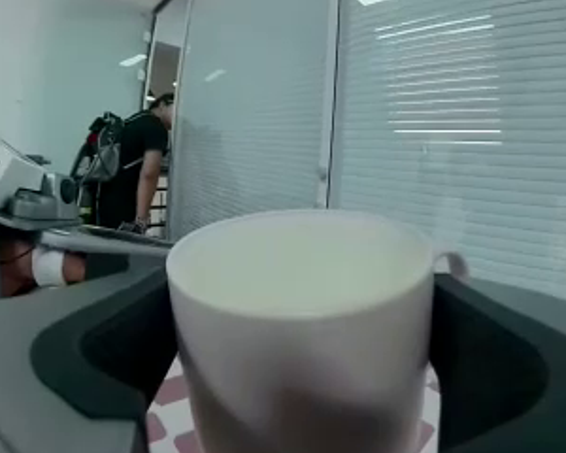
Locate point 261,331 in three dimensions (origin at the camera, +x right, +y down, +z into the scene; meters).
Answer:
(-0.007, 0.033, 0.091)

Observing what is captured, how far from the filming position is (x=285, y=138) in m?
0.845

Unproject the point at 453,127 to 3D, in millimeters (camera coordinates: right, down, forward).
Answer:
(350, -185, 496)

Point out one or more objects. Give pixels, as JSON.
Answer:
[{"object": "cup", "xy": [299, 376]}]

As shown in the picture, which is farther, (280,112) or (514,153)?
(280,112)

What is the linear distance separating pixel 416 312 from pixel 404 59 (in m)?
0.645

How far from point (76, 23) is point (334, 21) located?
88.63 inches

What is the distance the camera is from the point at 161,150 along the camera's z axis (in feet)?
4.778

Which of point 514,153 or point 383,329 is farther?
point 514,153

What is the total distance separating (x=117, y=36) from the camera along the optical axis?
72.13 inches

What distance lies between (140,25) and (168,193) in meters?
1.605

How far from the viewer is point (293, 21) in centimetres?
75.0

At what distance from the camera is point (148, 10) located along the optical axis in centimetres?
189.5

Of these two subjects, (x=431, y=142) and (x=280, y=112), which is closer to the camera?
(x=431, y=142)

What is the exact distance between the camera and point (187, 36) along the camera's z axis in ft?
4.424

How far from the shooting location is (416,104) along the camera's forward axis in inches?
21.45

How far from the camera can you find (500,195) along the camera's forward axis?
17.93 inches

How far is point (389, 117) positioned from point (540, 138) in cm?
32.5
